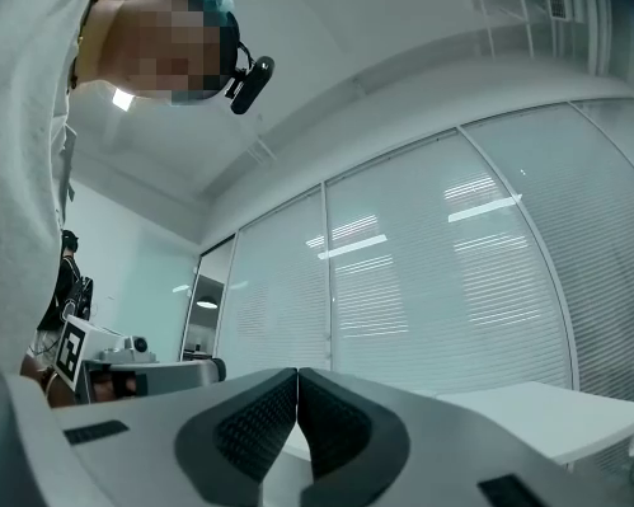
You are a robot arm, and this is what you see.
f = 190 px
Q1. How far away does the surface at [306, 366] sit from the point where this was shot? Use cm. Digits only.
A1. 92.9

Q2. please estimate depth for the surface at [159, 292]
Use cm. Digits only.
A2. 177.2

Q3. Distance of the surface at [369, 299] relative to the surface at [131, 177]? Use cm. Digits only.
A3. 320.3

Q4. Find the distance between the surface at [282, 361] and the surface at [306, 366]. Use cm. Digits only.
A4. 17.6

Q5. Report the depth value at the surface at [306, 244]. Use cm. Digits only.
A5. 134.5

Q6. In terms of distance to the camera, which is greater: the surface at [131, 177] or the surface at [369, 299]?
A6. surface at [131, 177]

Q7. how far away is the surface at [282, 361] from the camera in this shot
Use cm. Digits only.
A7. 101.7

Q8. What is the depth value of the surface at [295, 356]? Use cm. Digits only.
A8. 99.8

